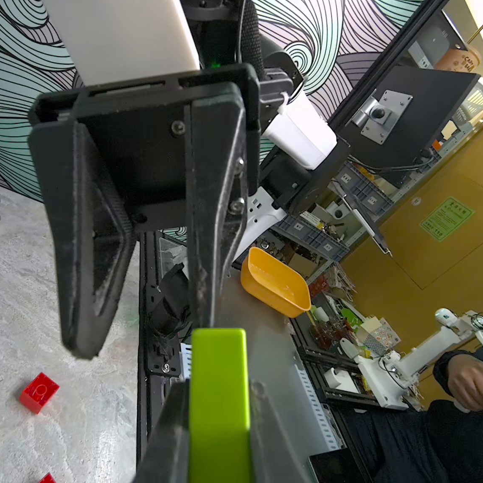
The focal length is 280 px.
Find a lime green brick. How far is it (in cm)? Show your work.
Position in the image: (219, 374)
Endpoints: (189, 405), (249, 405)
Apparent size = 249 - 189 = 60 px
True size ≈ 1.6 cm
Distance from the camera = focal length * true size / apparent size = 280 * 1.6 / 60 = 7.5 cm
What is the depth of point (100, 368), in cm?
45.7
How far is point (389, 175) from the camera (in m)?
0.639
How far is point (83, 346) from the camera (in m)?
0.088
